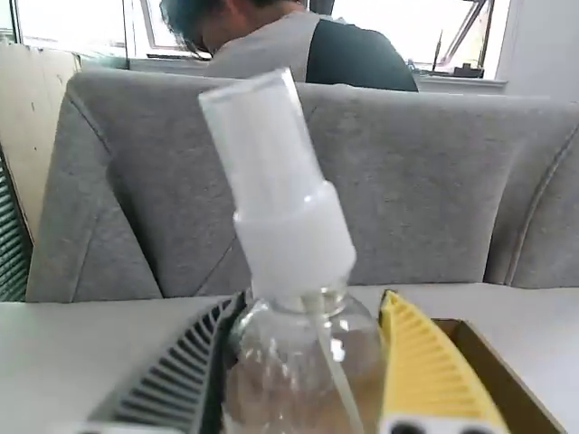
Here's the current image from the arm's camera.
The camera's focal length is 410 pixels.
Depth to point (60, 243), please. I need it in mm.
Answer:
335mm
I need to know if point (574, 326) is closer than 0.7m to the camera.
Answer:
Yes
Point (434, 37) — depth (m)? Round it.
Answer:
2.72m
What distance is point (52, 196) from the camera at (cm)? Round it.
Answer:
32cm
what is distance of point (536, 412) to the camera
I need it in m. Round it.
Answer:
0.19m
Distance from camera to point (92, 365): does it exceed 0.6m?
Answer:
No
